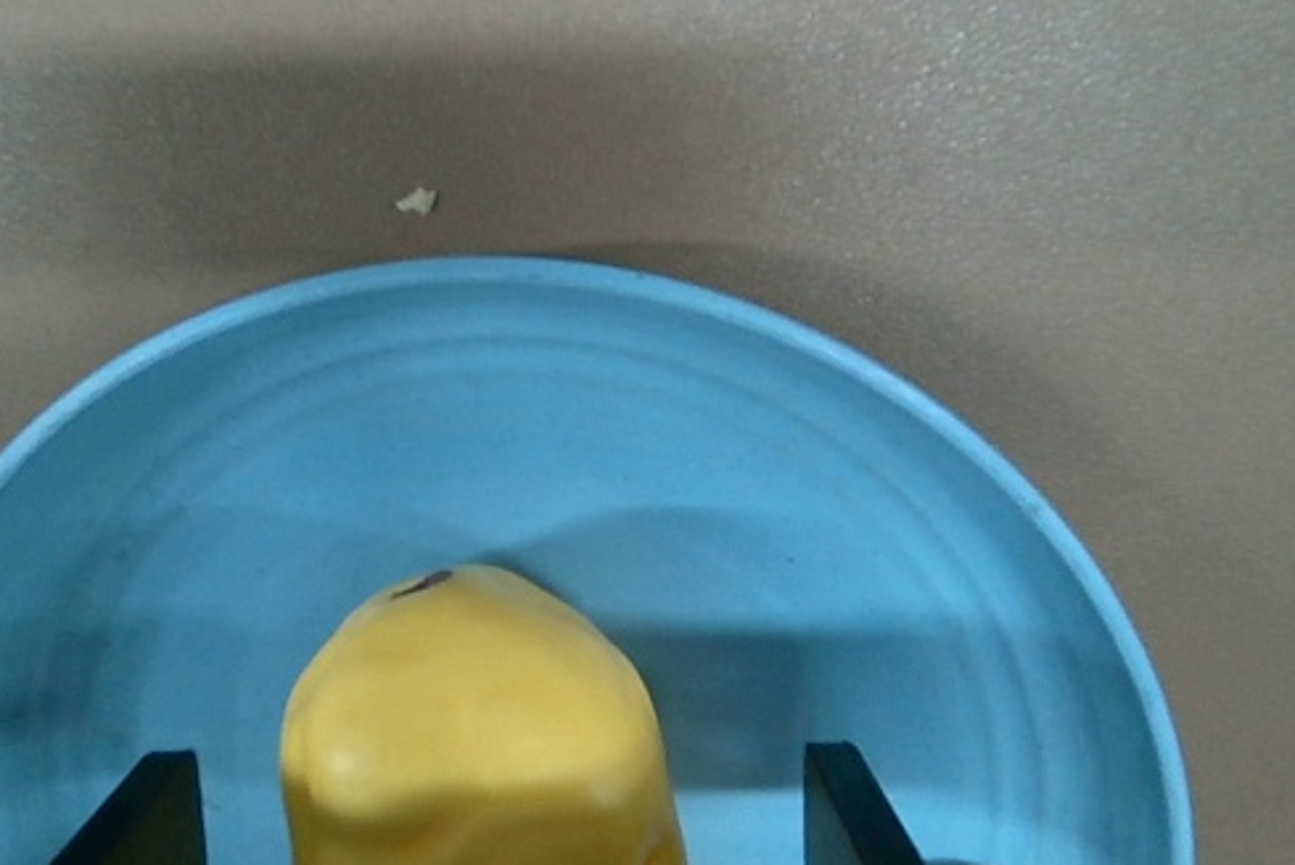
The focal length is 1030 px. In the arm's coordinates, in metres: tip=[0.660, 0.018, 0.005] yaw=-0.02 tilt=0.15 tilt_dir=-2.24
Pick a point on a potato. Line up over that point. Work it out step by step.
Potato: pixel (490, 818)
Where the gripper would land: (504, 768)
Offset right in the image ≈ 0.003 m
Offset up in the image ≈ 0.012 m, ignoring height (the point only appears below the landing spot because of the viewpoint)
Image right, in the arm's axes = (cos(yaw), sin(yaw)) = (cos(-0.02), sin(-0.02)) = (1.000, -0.020)
Image up, in the arm's axes = (-sin(yaw), cos(yaw)) = (0.020, 1.000)
Move = offset right · image right + offset up · image up = 0.003 · (1.000, -0.020) + 0.012 · (0.020, 1.000) = (0.003, 0.012) m
New position = tip + move = (0.660, 0.018) + (0.003, 0.012) = (0.663, 0.030) m
Distance to move = √(0.003² + 0.012²) = 0.012 m
Lined up already (within 0.02 m)? 0.012 < 0.02, so yes
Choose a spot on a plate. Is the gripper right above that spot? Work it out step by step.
Plate: pixel (910, 554)
Where the gripper would land: (504, 768)
Offset right in the image ≈ 0.062 m
Offset up in the image ≈ 0.035 m
Image right, in the arm's axes = (cos(yaw), sin(yaw)) = (cos(-0.02), sin(-0.02)) = (1.000, -0.020)
Image up, in the arm's axes = (-sin(yaw), cos(yaw)) = (0.020, 1.000)
Move = offset right · image right + offset up · image up = 0.062 · (1.000, -0.020) + 0.035 · (0.020, 1.000) = (0.063, 0.034) m
New position = tip + move = (0.660, 0.018) + (0.063, 0.034) = (0.723, 0.052) m
Distance to move = √(0.063² + 0.034²) = 0.072 m
Lined up (within 0.02 m)? 0.072 ≥ 0.02, so no
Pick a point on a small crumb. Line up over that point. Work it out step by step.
Small crumb: pixel (413, 202)
Where the gripper would land: (504, 768)
Offset right in the image ≈ -0.013 m
Offset up in the image ≈ 0.089 m
Image right, in the arm's axes = (cos(yaw), sin(yaw)) = (cos(-0.02), sin(-0.02)) = (1.000, -0.020)
Image up, in the arm's axes = (-sin(yaw), cos(yaw)) = (0.020, 1.000)
Move = offset right · image right + offset up · image up = -0.013 · (1.000, -0.020) + 0.089 · (0.020, 1.000) = (-0.011, 0.089) m
New position = tip + move = (0.660, 0.018) + (-0.011, 0.089) = (0.649, 0.107) m
Distance to move = √((-0.011)² + 0.089²) = 0.090 m
Lined up already (within 0.02 m)? 0.090 ≥ 0.02, so no
